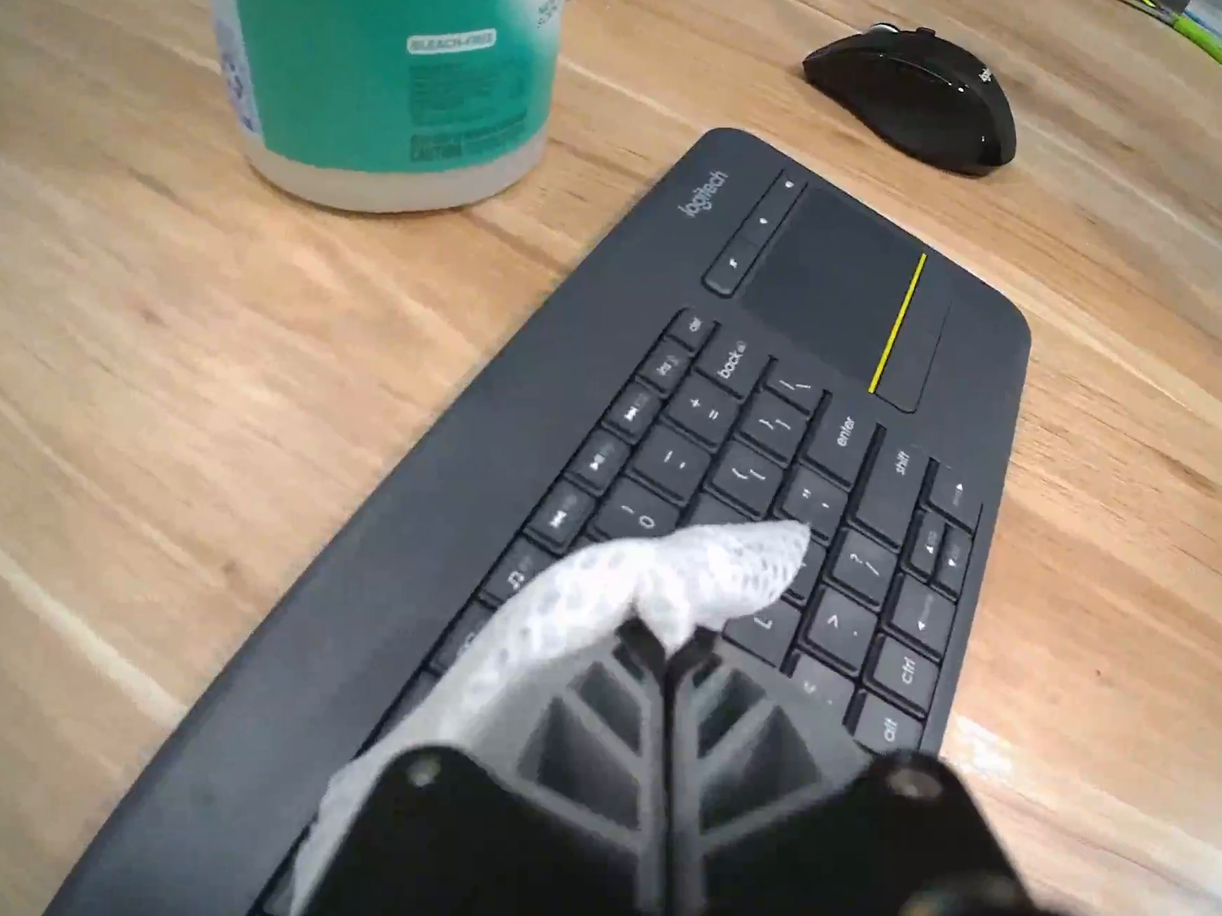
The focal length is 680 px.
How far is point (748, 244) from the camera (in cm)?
21.2
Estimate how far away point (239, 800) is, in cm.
10.7
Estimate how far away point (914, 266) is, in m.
0.236
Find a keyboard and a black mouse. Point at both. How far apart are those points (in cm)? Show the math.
Keyboard: at (734, 415), depth ≈ 17.8 cm
Black mouse: at (916, 85), depth ≈ 28.6 cm
Gap across the image ≈ 17.7 cm
Depth gap = 28.6 - 17.8 = 10.8 cm
Total distance = sqrt(gap across the image^2 + depth gap^2) = sqrt(17.7^2 + 10.8^2) = 20.7 cm
